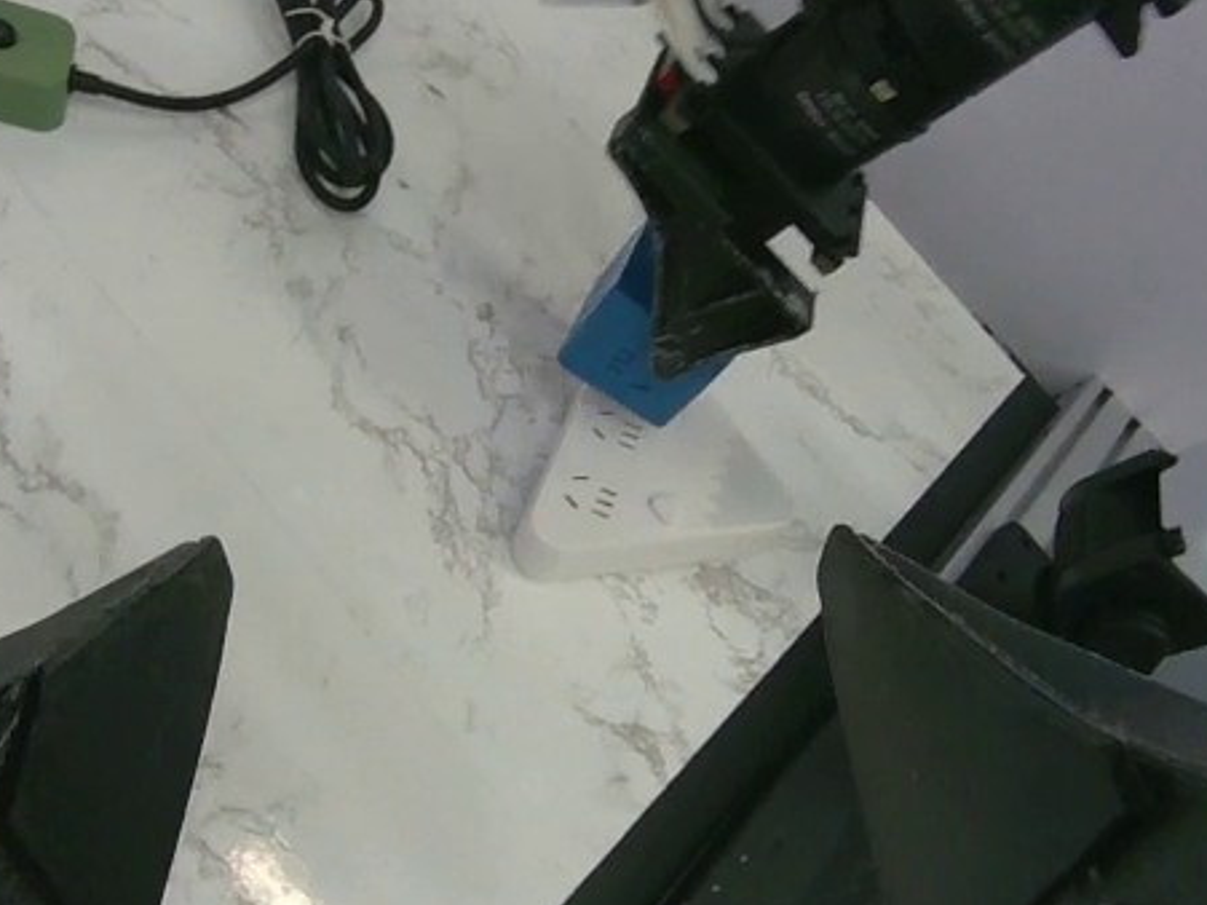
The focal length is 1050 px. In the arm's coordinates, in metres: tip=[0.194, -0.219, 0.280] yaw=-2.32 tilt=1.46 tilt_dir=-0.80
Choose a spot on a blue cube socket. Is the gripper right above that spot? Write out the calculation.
Blue cube socket: at (608, 346)
Where the gripper would land: (196, 878)
Error right in the picture ≈ 0.124 m
Error up in the picture ≈ 0.208 m
Picture right, in the arm's axes = (cos(yaw), sin(yaw)) = (cos(-2.32), sin(-2.32)) = (-0.681, -0.732)
Picture up, in the arm's axes = (-sin(yaw), cos(yaw)) = (0.732, -0.681)
Move = error right * picture right + error up * picture up = 0.124 * (-0.681, -0.732) + 0.208 * (0.732, -0.681) = (0.068, -0.232) m
New position = tip + move = (0.194, -0.219) + (0.068, -0.232) = (0.262, -0.451) m
Length of the move = sqrt(0.068^2 + (-0.232)^2) = 0.242 m
Lined up (within 0.02 m)? 0.242 >= 0.02, so no
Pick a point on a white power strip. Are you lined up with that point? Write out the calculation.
White power strip: at (632, 494)
Where the gripper would land: (196, 878)
Error right in the picture ≈ 0.160 m
Error up in the picture ≈ 0.169 m
Picture right, in the arm's axes = (cos(yaw), sin(yaw)) = (cos(-2.32), sin(-2.32)) = (-0.681, -0.732)
Picture up, in the arm's axes = (-sin(yaw), cos(yaw)) = (0.732, -0.681)
Move = error right * picture right + error up * picture up = 0.160 * (-0.681, -0.732) + 0.169 * (0.732, -0.681) = (0.015, -0.232) m
New position = tip + move = (0.194, -0.219) + (0.015, -0.232) = (0.209, -0.451) m
Length of the move = sqrt(0.015^2 + (-0.232)^2) = 0.232 m
Lined up (within 0.02 m)? 0.232 >= 0.02, so no
